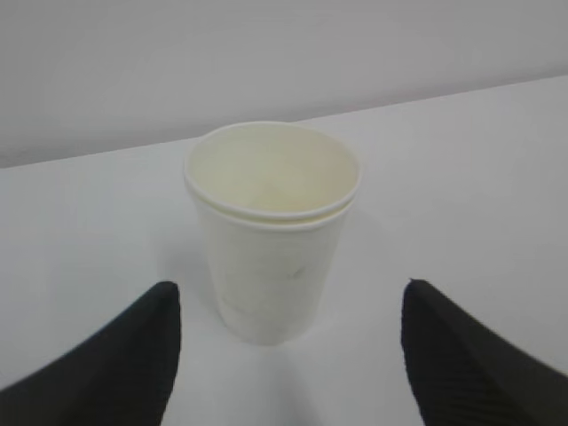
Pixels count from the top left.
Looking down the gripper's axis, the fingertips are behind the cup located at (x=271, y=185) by 10.4 centimeters.
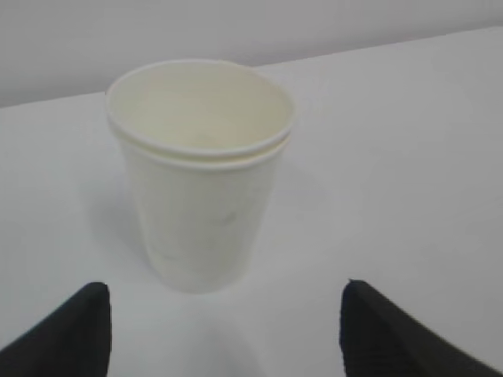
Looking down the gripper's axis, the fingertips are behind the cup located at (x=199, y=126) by 10.2 centimeters.
